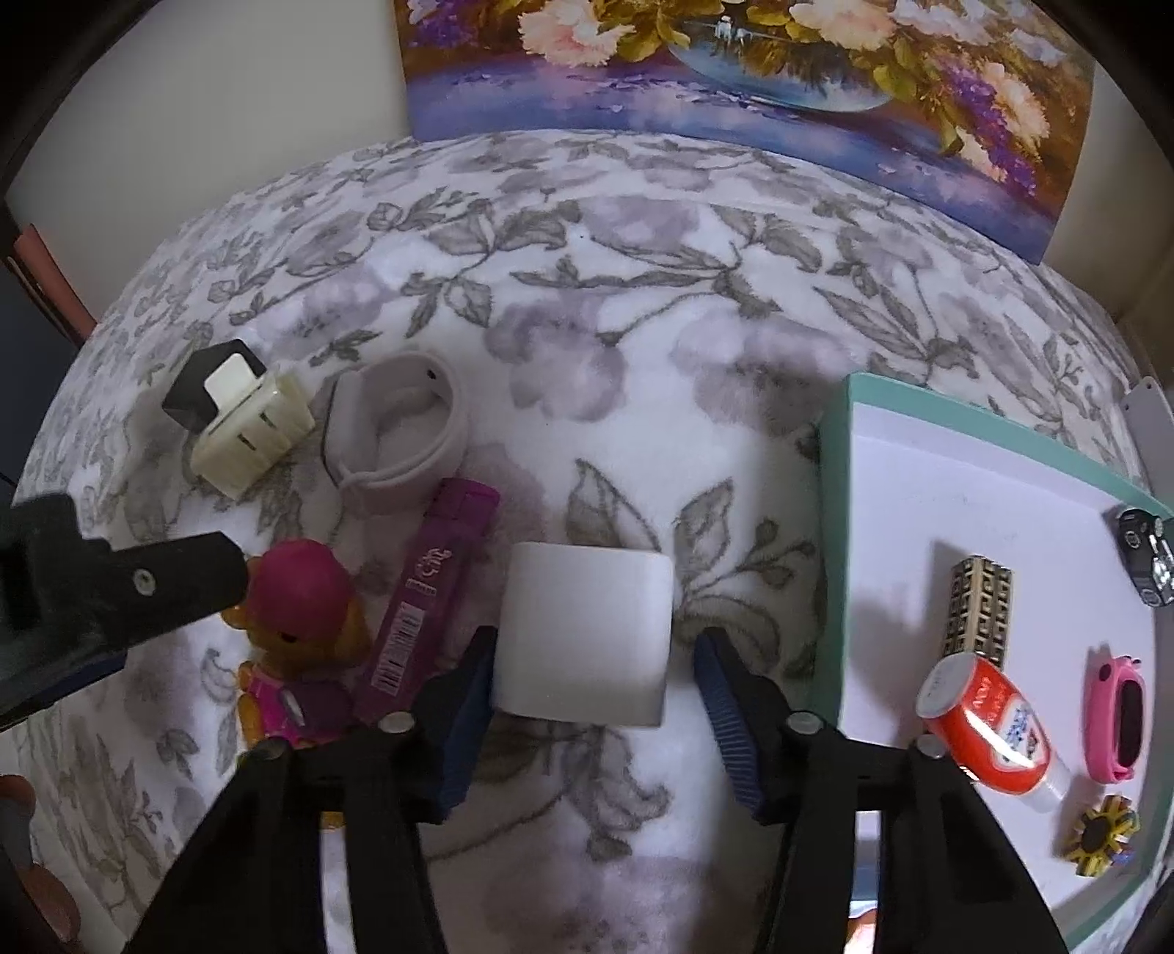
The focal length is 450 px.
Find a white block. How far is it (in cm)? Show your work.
Location: (585, 630)
Edges: (576, 721), (591, 547)
Apparent span = sqrt((591 - 576)^2 + (721 - 547)^2) = 175 px
Physical span ≈ 4.1 cm
Distance from the camera = focal length * physical span / apparent span = 450 * 4.1 / 175 = 10.5 cm
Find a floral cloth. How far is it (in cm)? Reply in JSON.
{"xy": [650, 312], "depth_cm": 16.4}
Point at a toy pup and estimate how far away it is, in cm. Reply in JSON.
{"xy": [299, 614], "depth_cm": 10.0}
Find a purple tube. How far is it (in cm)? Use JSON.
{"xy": [462, 508], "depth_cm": 13.1}
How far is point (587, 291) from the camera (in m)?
0.174
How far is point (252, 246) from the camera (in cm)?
24.3
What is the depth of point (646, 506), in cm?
14.0
